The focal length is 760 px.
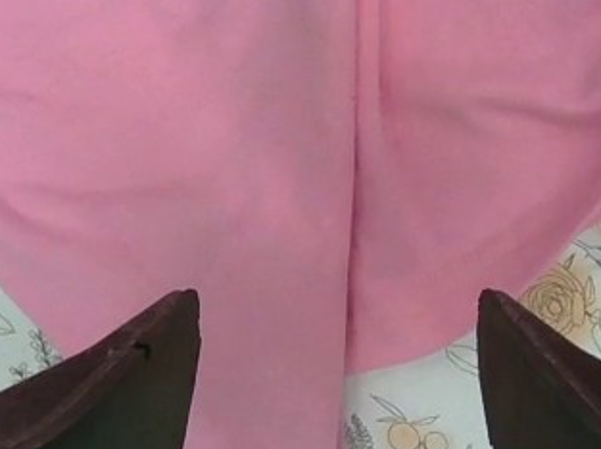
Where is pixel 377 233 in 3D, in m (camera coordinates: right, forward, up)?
(0.024, 0.236, -0.003)

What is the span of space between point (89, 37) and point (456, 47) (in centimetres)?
11.8

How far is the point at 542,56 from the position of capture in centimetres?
22.3

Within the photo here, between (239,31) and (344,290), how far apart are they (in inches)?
3.43

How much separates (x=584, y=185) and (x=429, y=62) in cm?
6.0

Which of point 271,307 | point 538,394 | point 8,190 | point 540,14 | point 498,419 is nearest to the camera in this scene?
point 538,394

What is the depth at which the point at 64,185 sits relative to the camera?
0.26 metres

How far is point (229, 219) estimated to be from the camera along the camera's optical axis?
24.5cm

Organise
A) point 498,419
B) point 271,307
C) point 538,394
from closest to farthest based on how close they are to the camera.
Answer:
point 538,394, point 498,419, point 271,307

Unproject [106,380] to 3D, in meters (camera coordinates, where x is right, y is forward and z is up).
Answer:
(-0.025, 0.098, -0.020)

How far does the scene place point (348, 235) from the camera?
0.23m

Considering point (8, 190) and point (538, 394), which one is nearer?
point (538, 394)

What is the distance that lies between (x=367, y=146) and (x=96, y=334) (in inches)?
4.57

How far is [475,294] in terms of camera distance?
0.784ft

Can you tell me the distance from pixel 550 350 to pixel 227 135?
0.15 meters

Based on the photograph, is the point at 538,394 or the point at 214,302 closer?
the point at 538,394

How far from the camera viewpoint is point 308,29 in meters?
0.22

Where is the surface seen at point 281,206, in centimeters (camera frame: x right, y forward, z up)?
(-0.6, 23.6, 0.6)

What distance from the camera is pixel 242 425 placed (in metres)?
0.25

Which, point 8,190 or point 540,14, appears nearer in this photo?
point 540,14

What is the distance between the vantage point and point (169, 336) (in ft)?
0.42

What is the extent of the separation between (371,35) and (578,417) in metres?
0.16

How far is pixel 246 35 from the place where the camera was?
0.772ft
